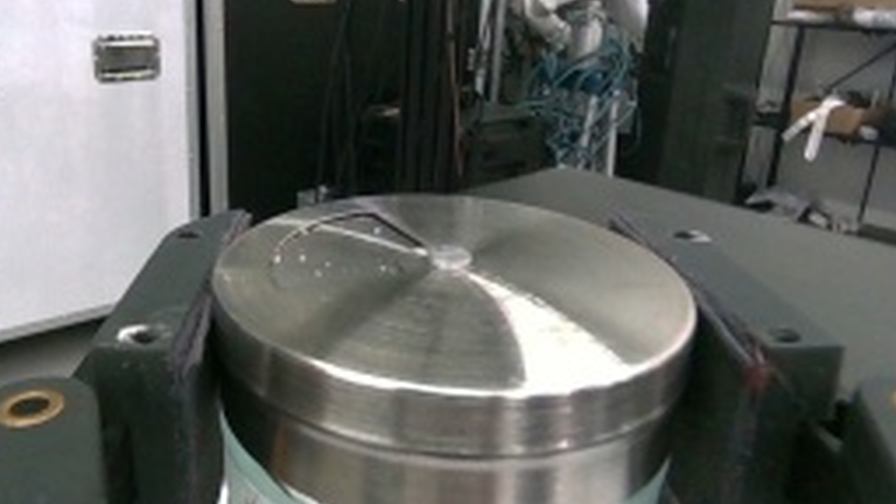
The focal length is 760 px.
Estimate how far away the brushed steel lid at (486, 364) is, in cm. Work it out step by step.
Physical size: about 4.4 cm
Edges: (222, 364), (680, 364)
Size in pixels = 680 - 222 = 458 px
Distance = focal length * physical size / size in pixels = 760 * 4.4 / 458 = 7.3 cm
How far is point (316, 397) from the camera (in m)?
0.068
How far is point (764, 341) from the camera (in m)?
0.071
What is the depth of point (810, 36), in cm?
285.9
